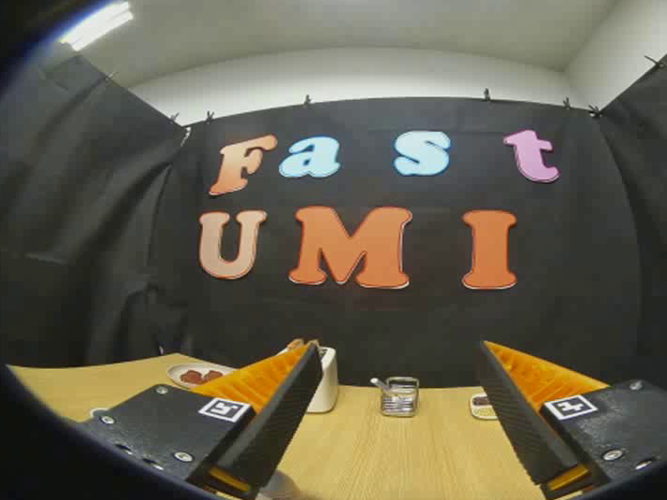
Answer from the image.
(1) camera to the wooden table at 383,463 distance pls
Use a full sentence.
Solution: The z-distance from the camera to the wooden table at 383,463 is 39.5 cm.
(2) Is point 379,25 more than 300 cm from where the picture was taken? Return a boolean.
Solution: False
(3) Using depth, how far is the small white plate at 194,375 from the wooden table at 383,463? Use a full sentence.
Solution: Measured point to point, the small white plate at 194,375 and the wooden table at 383,463 are 61.7 cm apart.
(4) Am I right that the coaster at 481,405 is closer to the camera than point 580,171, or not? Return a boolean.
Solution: True
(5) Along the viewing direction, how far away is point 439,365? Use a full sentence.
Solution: Point 439,365 has a depth from the camera of 80.7 cm.
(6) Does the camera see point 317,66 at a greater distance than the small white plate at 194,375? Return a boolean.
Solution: True
